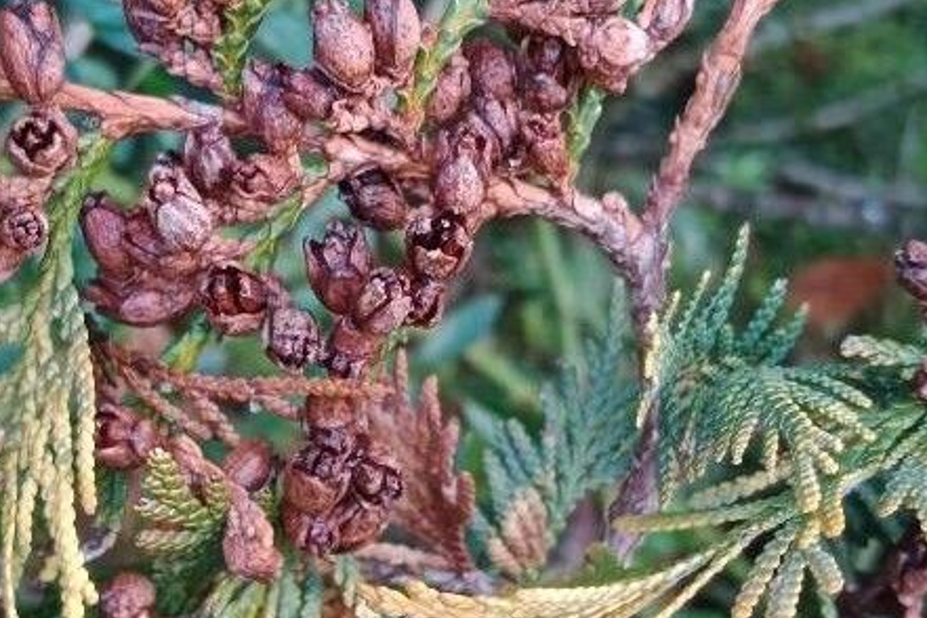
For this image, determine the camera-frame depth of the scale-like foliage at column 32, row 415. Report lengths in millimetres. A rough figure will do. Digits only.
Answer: 250
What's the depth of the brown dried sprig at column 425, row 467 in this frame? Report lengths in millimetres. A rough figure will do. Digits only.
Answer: 279
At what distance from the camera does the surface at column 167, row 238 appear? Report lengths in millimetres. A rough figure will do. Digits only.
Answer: 248
